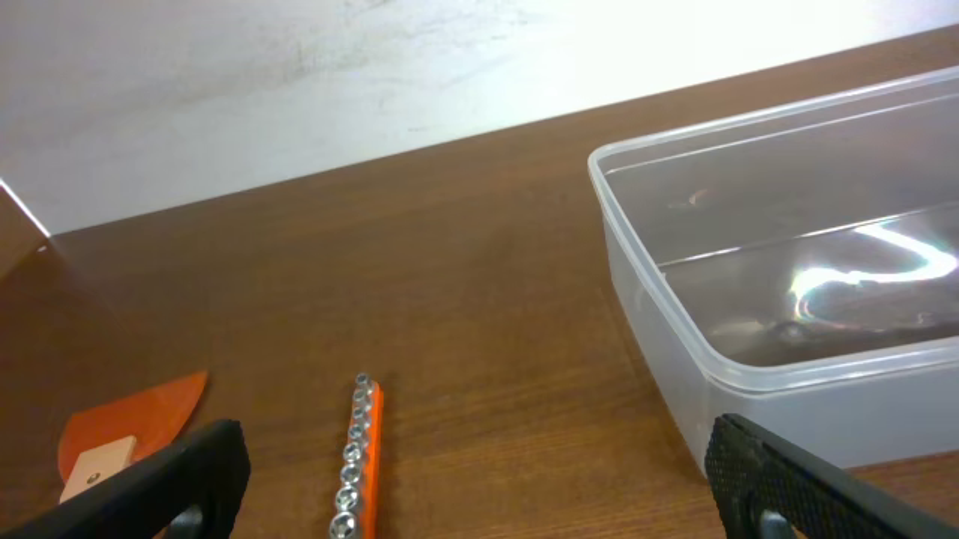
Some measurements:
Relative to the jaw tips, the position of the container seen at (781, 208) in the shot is higher.
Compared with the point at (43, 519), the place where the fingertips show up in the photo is higher.
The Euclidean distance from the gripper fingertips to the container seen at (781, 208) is 31.5 centimetres.
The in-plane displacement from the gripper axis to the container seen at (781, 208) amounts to 20.2 centimetres to the right and 3.3 centimetres down.
